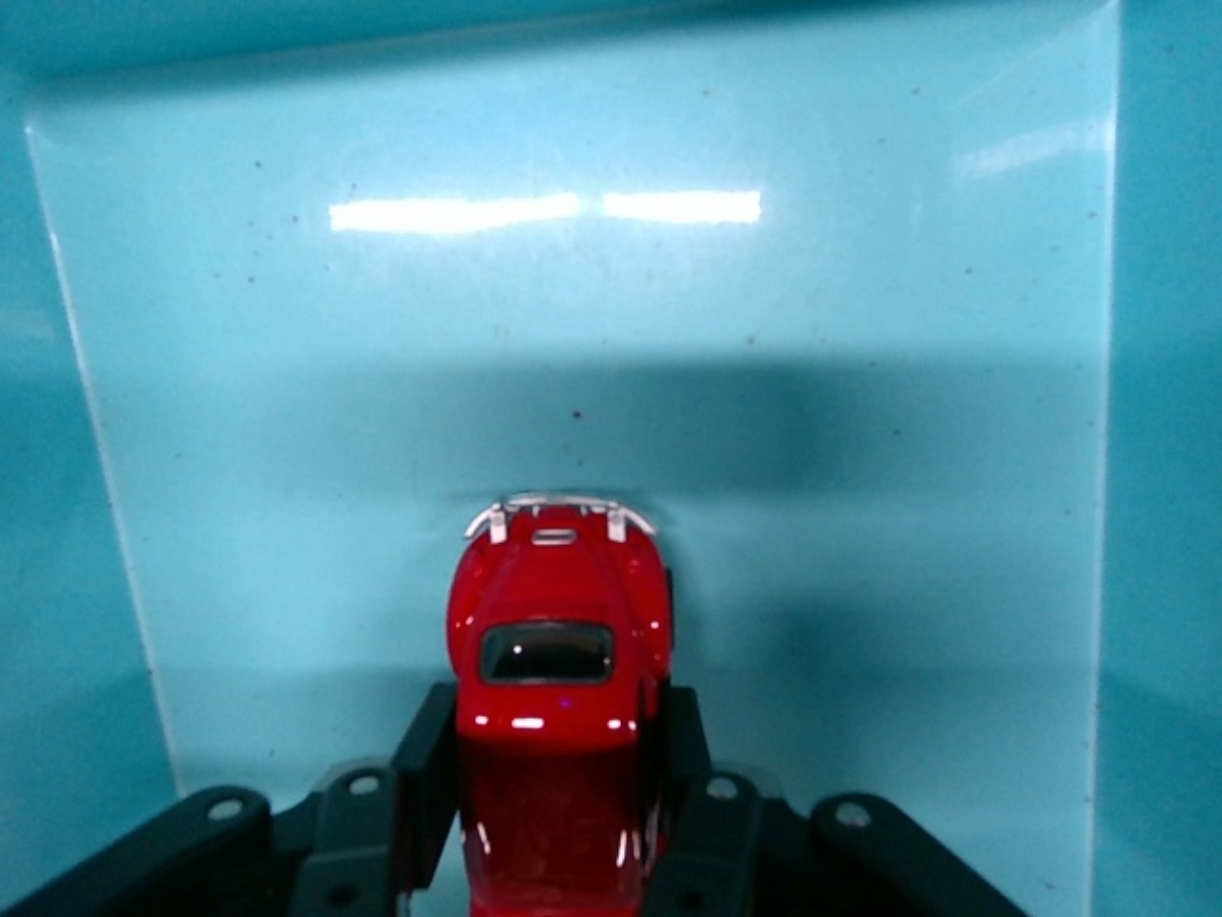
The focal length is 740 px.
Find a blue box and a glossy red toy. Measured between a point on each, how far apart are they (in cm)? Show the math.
Blue box: at (842, 285), depth ≈ 14.8 cm
Glossy red toy: at (558, 619), depth ≈ 13.5 cm
Offset in the image plane ≈ 8.5 cm
Depth offset = 14.8 - 13.5 = 1.3 cm
Distance = √(offset in the image plane² + depth offset²) = √(8.5² + 1.3²) = 8.6 cm
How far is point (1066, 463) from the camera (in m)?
0.153
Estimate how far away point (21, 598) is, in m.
0.149
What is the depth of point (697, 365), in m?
0.153
